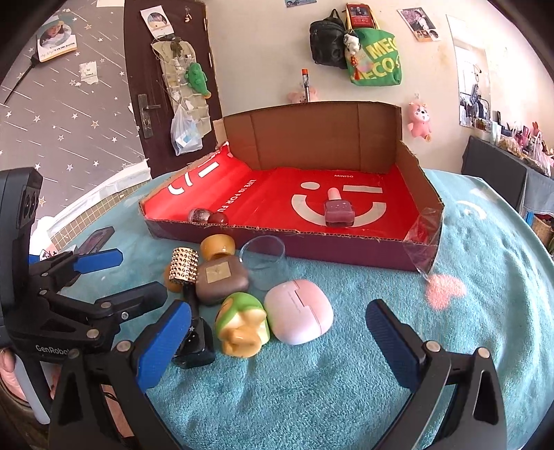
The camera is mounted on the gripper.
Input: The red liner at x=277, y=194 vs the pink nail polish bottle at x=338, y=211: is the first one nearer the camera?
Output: no
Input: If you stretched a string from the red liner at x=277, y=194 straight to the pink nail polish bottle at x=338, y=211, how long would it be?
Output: 0.127 meters
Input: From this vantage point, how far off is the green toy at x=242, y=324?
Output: 0.126 meters
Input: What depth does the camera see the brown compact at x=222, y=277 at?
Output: 0.179 meters
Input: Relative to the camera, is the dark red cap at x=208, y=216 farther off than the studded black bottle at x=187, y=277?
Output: yes
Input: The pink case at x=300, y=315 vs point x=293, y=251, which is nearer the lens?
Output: the pink case at x=300, y=315
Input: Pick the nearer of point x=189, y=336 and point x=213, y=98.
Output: point x=189, y=336
